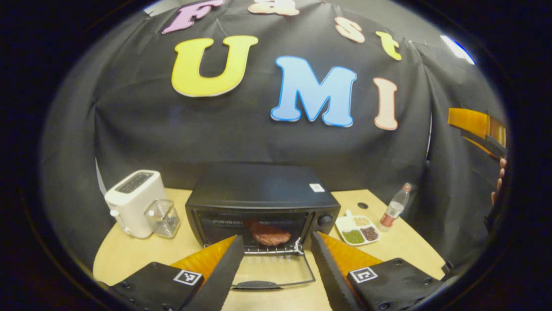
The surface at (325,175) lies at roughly 71.2 cm from the camera.
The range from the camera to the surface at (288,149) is 63.3 cm.
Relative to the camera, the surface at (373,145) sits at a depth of 68.4 cm.
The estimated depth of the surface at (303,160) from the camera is 66.2 cm.
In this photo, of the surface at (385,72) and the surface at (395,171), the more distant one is the surface at (395,171).
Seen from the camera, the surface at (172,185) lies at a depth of 62.4 cm.
